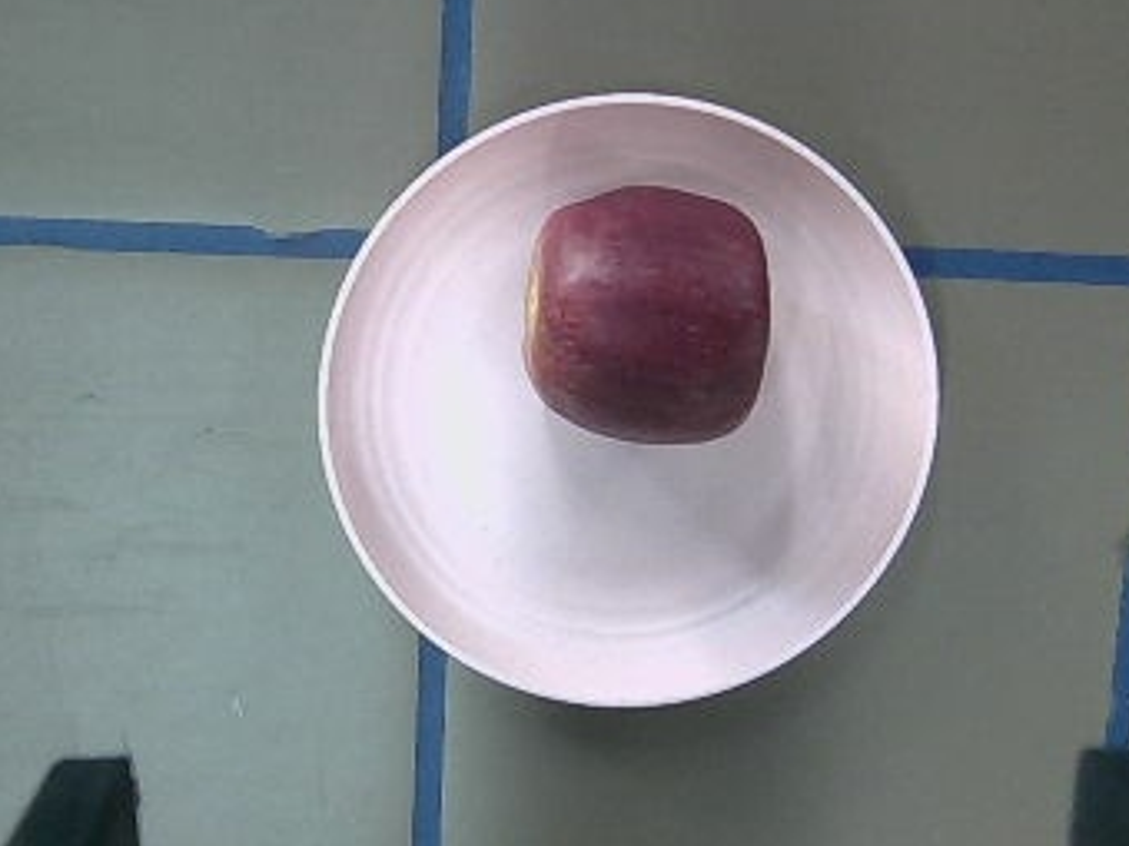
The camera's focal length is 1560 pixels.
### Determine whether the wide pale-pink plate is narrower than 9 cm.
No

### For a two-finger grasp, how wide is the dark-red apple?
About 6.7 cm

### Find the real distance, not the image one, between the dark-red apple at pixel (x=649, y=316) and the wide pale-pink plate at pixel (x=493, y=575).
About 12.7 cm

### please estimate depth for the dark-red apple
About 43.2 cm

